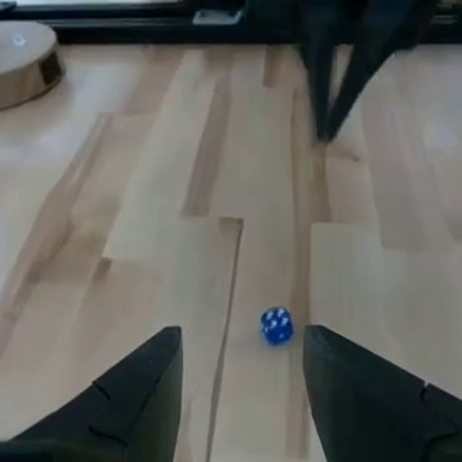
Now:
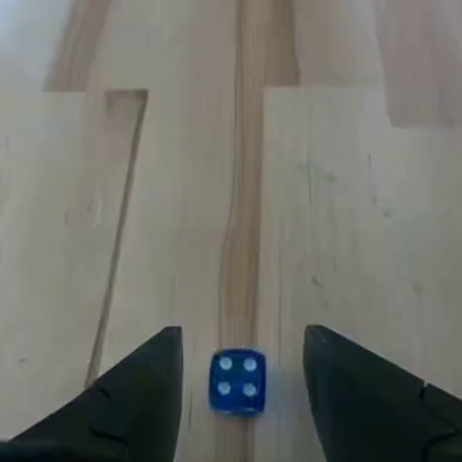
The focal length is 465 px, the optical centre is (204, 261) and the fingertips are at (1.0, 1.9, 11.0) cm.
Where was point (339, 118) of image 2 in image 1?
[353, 243]
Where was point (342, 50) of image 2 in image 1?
[355, 205]
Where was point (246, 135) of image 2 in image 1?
[301, 248]
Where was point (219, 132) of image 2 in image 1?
[285, 245]
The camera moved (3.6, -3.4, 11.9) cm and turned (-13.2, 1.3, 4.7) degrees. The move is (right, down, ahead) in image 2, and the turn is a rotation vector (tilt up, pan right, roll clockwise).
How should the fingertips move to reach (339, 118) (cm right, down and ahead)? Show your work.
Match in image 1: (353, 243)
Lens distortion: small
Corrected for the turn = (353, 243) rotated by (13.2, -1.3, -4.7) degrees = (341, 121)
Shift in y = 121 - 118 = 3 px, too small to triangulate
Depth ~ 16.3 cm
Right of the camera = (x - centre x) * depth / focal length = (339 - 204) * 16.3 / 465 = 4.7 cm
Down from the camera = (y - centre y) * depth / focal length = (118 - 261) * 16.3 / 465 = -5.0 cm
From the fingertips = (right, down, depth) - fingertips = (4.7, -5.0, 16.3) - (1.0, 1.9, 11.0) = (3.7, -6.9, 5.3) cm
Between the fingers? no
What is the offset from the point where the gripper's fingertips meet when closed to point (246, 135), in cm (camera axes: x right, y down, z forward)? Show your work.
Match in image 1: (301, 248)
Lens distortion: small
Corrected for the turn = (301, 248) rotated by (13.2, -1.3, -4.7) degrees = (287, 131)
Shift in x = 287 - 246 = 41 px
Pixels from centre = 287 - 204 = 83 px
Depth = (focal length * move right - pixels from centre * move ahead) / shift = (465 * 3.6 - 83 * 11.9) / 41 = (1674 - 987.7) / 41 = 686.3 / 41 = 16.7 cm
Right of the camera = (x - centre x) * depth / focal length = (246 - 204) * 16.7 / 465 = 1.5 cm
Down from the camera = (y - centre y) * depth / focal length = (135 - 261) * 16.7 / 465 = -4.5 cm
From the fingertips = (right, down, depth) - fingertips = (1.5, -4.5, 16.7) - (1.0, 1.9, 11.0) = (0.5, -6.4, 5.7) cm
Between the fingers? no
